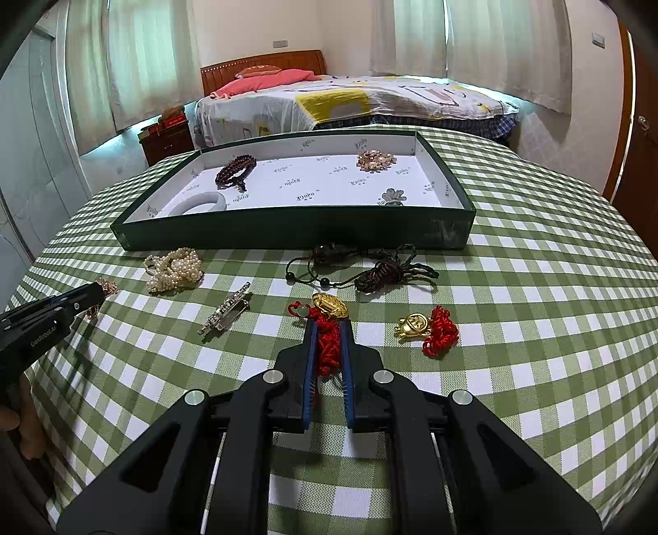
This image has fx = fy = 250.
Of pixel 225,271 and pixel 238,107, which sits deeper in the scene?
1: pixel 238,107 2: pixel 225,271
1
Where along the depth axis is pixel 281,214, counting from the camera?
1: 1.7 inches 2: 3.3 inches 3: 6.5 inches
3
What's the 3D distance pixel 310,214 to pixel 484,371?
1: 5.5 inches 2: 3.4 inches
1
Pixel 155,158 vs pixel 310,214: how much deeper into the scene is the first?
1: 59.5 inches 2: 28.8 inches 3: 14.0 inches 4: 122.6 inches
1
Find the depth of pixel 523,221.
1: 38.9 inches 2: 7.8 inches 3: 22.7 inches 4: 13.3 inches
2
